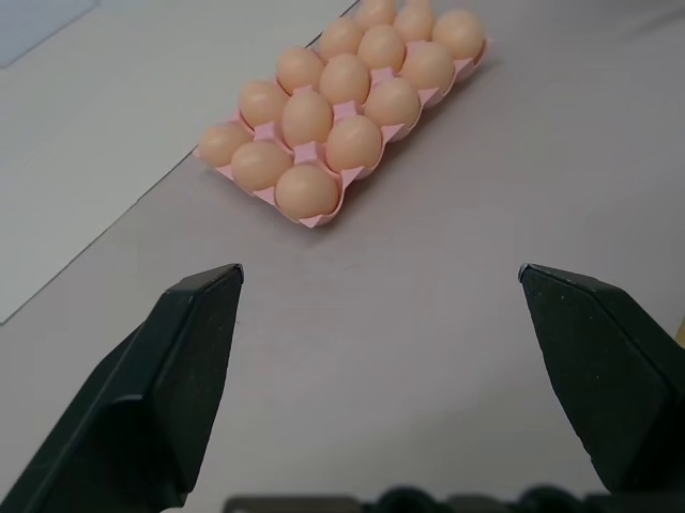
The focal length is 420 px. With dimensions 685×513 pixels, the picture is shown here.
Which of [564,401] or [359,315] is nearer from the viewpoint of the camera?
[564,401]

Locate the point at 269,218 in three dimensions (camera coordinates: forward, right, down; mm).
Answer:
(312, -54, -30)

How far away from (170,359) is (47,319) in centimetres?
31.0

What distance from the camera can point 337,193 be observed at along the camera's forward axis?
287 mm

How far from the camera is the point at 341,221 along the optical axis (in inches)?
11.67

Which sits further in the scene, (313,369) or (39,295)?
(39,295)

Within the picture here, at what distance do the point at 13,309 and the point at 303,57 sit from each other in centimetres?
29.9

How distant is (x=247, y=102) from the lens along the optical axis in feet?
1.070

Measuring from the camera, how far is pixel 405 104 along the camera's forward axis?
291 mm

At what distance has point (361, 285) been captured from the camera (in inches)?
10.21

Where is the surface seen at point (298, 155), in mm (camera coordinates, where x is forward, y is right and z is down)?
(298, -31, -73)

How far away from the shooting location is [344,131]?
0.948ft

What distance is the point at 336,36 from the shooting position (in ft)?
1.142

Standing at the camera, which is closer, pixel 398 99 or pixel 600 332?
pixel 600 332

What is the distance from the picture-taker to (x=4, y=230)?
37.0cm

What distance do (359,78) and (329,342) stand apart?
200 mm

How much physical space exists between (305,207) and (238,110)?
12.1 cm

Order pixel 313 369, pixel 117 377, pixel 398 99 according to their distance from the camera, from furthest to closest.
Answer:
pixel 398 99, pixel 313 369, pixel 117 377

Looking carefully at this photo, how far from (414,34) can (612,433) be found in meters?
0.344

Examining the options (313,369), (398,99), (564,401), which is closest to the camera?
(564,401)

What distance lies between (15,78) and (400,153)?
52.3 cm

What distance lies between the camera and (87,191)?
0.374m

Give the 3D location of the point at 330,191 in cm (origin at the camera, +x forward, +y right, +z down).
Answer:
(28.1, -0.8, -4.5)
